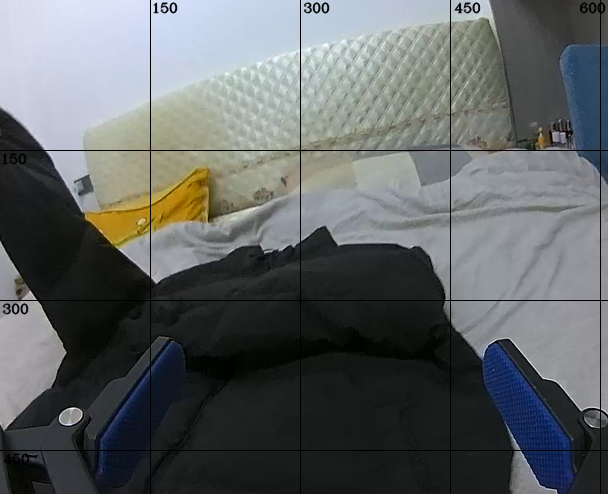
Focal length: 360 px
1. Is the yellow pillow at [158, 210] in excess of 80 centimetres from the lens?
yes
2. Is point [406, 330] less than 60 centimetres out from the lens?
yes
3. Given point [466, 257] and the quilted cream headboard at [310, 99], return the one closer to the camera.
point [466, 257]
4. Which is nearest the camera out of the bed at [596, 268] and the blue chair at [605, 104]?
the bed
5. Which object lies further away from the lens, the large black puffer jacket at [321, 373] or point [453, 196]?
point [453, 196]
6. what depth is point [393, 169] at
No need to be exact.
approximately 93 centimetres
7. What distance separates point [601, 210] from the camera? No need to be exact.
approximately 51 centimetres
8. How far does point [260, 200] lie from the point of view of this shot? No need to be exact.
approximately 130 centimetres
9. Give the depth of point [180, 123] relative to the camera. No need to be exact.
approximately 124 centimetres
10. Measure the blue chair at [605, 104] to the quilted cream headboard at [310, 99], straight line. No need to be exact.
approximately 95 centimetres
